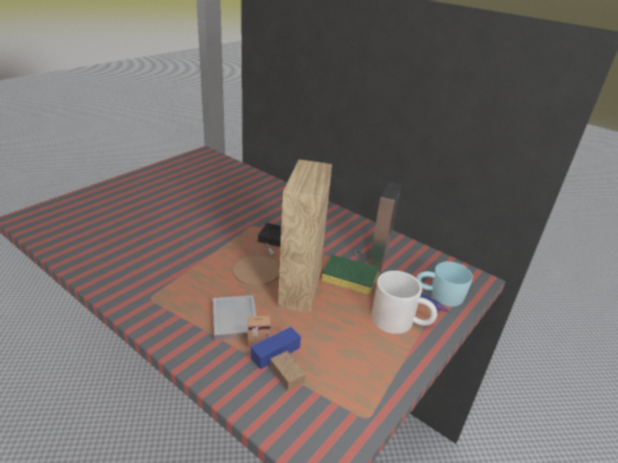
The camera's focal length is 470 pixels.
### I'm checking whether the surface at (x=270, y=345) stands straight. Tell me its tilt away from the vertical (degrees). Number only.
89

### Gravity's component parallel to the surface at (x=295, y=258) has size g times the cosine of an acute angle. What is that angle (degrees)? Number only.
0

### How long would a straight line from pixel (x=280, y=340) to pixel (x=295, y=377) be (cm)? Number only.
7.6

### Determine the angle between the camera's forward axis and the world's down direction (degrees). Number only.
57

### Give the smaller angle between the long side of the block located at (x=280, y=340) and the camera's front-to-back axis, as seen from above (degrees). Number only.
49

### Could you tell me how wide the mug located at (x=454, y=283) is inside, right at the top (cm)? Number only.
7.1

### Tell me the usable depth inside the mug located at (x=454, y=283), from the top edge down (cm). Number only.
5.6

